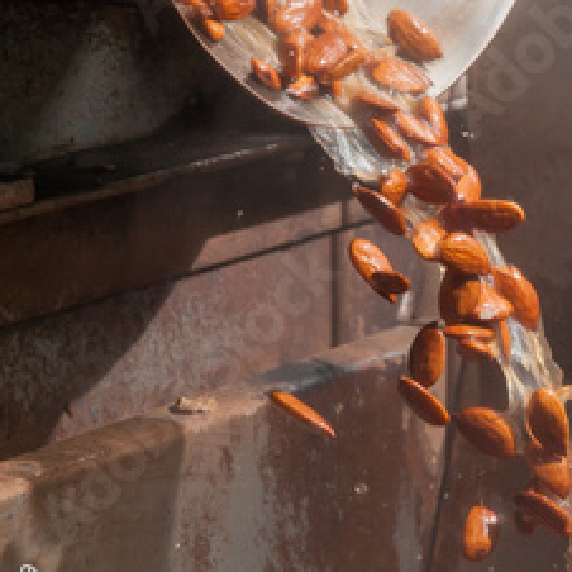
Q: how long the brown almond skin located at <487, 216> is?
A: 2.2 centimetres
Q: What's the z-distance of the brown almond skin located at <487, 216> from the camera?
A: 61.4 centimetres
